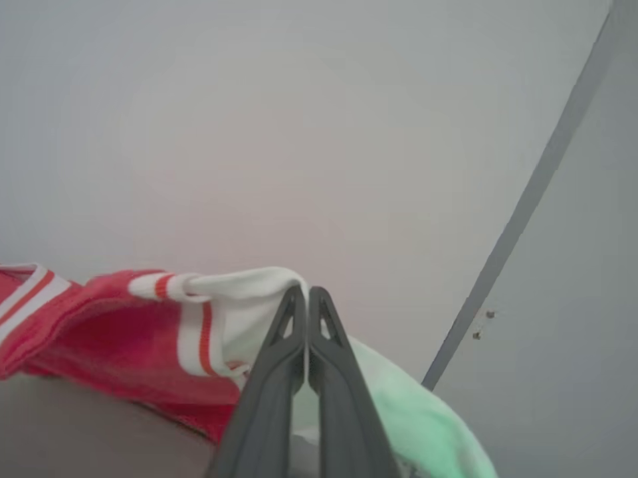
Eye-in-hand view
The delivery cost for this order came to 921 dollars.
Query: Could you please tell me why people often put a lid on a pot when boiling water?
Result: A lid keeps the heat in, so the water boils sooner.
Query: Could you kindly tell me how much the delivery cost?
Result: 921 dollars
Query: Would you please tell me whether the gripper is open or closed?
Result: Closed, or very nearly so
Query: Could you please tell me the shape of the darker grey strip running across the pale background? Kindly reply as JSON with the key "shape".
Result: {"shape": "long, straight, narrow band"}
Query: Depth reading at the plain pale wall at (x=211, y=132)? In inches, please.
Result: Around 15.1 in.
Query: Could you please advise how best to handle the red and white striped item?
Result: Pinch a fold and lift gently
